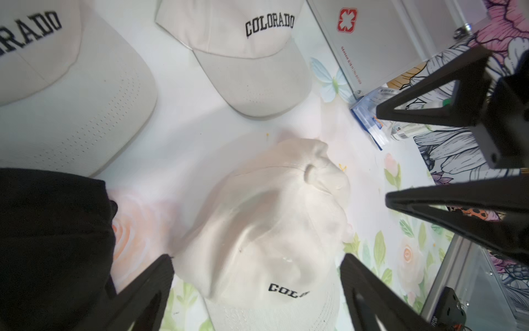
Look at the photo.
The floppy cream fabric cap at (256, 256): how far in front of the fingers, along the direction the hand points?
A) 4 centimeters B) 2 centimeters
=> A
